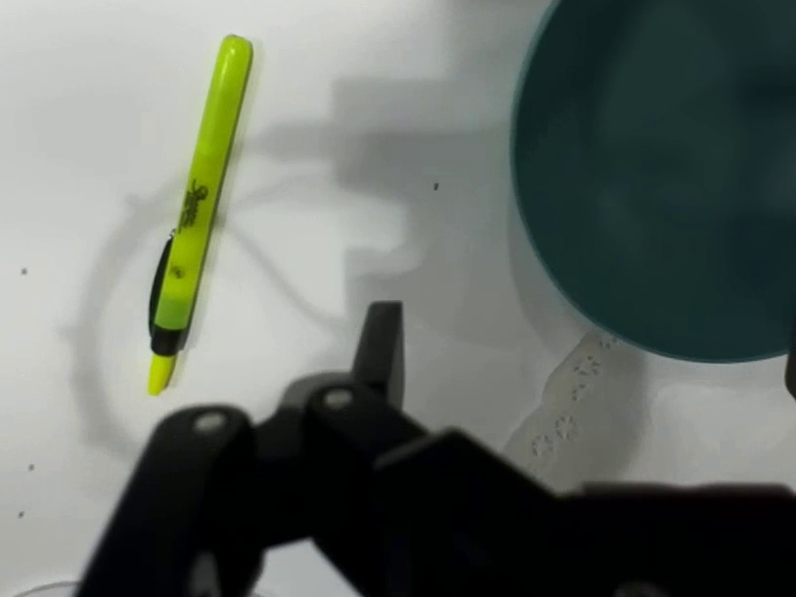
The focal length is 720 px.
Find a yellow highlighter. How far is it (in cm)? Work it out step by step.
Position in the image: (173, 295)
Opposite edges: (150, 393), (235, 36)
Apparent span = √((235 − 150)² + (393 − 36)²) = 367 px
True span ≈ 16.7 cm
Depth = focal length × true span ÷ apparent span = 720 × 16.7 ÷ 367 = 32.8 cm
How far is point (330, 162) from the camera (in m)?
0.314
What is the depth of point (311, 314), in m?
0.335
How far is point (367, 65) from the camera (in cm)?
30.3
